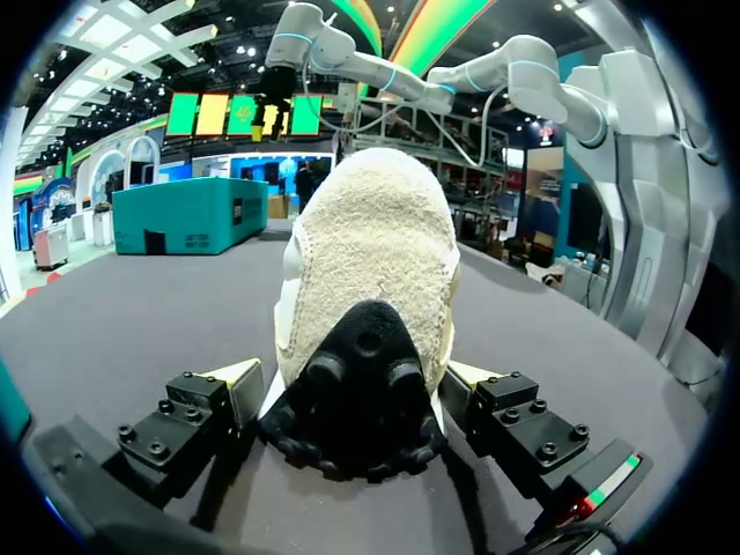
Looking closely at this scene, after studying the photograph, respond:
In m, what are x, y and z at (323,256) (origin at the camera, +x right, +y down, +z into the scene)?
(-0.010, -0.005, 0.062)

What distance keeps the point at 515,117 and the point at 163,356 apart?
5.680 meters

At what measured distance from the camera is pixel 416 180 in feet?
0.207

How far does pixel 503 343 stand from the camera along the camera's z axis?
0.623 ft

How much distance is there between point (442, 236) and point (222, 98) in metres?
6.206

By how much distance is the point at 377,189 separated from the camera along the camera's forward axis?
61mm

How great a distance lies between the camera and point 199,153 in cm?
434.2

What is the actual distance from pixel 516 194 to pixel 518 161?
0.684 metres

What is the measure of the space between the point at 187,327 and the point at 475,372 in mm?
218

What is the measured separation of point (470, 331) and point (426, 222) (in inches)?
7.23

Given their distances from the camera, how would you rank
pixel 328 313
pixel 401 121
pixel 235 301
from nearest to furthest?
pixel 328 313 → pixel 235 301 → pixel 401 121

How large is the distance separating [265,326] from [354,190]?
17.0 cm

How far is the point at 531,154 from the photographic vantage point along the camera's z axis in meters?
3.213

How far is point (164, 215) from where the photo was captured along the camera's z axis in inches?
13.40

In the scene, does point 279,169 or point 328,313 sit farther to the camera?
point 279,169

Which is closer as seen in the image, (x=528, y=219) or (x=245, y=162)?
(x=528, y=219)

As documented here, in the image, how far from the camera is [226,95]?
3.735 meters

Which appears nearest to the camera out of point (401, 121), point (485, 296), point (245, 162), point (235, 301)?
point (235, 301)

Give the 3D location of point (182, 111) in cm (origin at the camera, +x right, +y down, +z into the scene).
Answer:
(-377.5, -346.8, 322.2)

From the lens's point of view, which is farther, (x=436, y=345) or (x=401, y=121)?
(x=401, y=121)

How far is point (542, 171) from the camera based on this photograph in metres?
3.001

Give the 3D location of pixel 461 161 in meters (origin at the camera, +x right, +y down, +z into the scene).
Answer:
(1.076, -1.211, 2.237)

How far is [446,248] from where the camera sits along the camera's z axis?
0.216 ft
